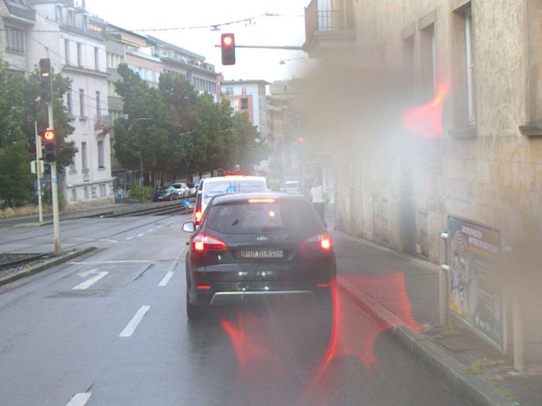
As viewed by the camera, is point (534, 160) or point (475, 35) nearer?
point (534, 160)

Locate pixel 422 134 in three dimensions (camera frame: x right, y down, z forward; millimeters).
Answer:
(2798, -1210, 18415)

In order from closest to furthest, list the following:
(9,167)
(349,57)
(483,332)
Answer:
(483,332)
(349,57)
(9,167)

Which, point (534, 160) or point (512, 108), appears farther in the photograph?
point (512, 108)

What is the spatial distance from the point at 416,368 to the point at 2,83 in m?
55.2

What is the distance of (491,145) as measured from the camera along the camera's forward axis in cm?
1365

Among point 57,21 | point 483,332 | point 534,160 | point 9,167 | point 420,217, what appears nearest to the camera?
point 483,332

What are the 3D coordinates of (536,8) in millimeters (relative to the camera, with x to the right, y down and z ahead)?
(3088, -2165, 11594)

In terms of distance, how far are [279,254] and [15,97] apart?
2100 inches

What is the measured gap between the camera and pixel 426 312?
421 inches

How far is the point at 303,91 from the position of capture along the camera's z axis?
3262 cm

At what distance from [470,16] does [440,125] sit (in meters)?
2.06

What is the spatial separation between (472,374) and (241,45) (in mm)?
26127

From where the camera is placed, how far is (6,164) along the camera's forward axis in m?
67.2

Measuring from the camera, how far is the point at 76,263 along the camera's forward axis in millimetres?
21995

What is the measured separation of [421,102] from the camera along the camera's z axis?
60.1ft

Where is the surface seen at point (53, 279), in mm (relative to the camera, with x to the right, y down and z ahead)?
(-3963, 1320, 18015)

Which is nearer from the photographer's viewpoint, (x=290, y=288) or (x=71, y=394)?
(x=71, y=394)

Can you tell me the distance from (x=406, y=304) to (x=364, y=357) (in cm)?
263

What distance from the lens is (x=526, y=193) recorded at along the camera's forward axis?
12148 mm

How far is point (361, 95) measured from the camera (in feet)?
86.2

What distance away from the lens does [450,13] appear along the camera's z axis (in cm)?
1584

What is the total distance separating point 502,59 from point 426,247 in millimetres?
6242
